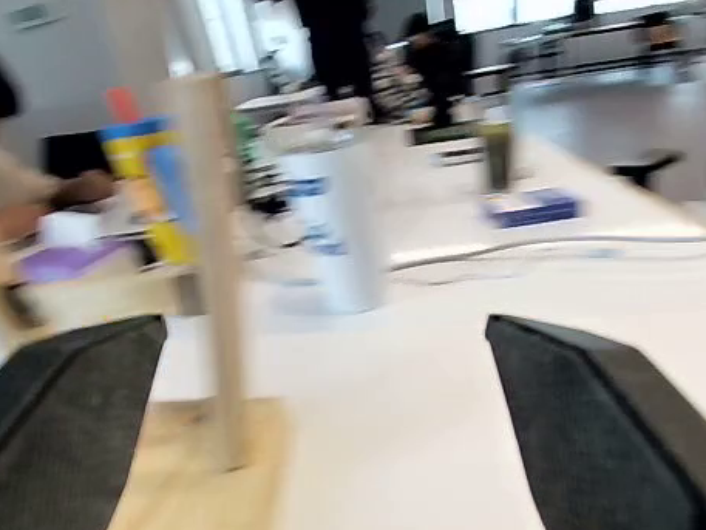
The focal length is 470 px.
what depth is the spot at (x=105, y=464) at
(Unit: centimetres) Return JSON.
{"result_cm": 6.9}
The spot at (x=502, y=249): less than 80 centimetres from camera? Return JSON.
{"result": true}
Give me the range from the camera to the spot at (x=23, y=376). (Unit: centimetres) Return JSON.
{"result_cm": 5.9}
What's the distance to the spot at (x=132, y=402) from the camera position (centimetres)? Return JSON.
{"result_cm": 7.9}
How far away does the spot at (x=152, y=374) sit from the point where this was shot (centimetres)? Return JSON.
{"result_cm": 8.8}
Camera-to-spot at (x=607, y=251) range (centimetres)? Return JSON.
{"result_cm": 52.7}
